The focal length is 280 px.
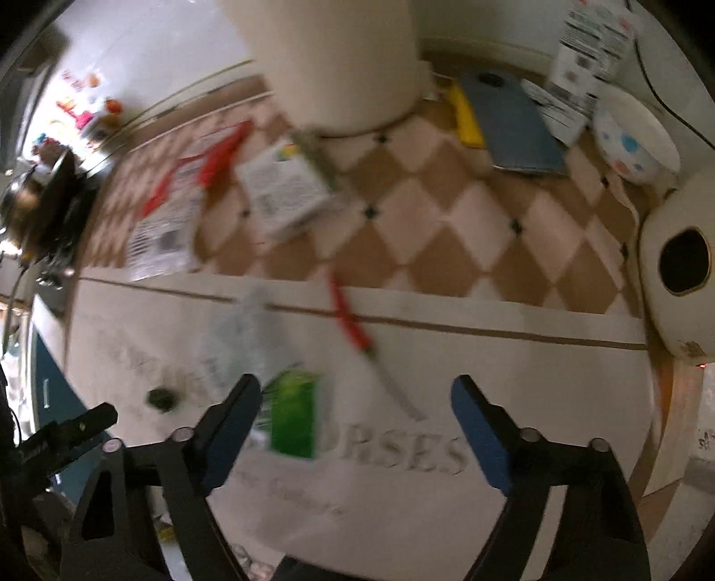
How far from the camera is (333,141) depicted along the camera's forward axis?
0.799 feet

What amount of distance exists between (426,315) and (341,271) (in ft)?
0.24

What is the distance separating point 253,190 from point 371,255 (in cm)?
12.2

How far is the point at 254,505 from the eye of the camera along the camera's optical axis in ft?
0.60

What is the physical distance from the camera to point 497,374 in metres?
0.17

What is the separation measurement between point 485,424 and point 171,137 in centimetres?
53.4

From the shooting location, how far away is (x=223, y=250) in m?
0.24

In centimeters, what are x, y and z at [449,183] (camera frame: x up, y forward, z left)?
(10.0, 20.7, -7.9)

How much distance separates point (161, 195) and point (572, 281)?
46.2cm

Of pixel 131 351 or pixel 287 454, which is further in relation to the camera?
pixel 131 351

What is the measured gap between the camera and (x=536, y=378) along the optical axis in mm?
156

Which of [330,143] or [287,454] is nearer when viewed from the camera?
[287,454]

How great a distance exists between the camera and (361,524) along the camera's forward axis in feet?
0.51

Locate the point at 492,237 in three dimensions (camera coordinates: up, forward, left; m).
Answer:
(0.049, 0.190, -0.106)

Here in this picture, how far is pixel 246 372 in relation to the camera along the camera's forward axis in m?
0.20

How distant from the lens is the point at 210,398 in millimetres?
209

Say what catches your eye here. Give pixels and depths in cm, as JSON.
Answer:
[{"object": "green packet", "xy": [293, 416], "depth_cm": 18.6}]

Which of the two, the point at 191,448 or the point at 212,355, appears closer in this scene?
the point at 191,448
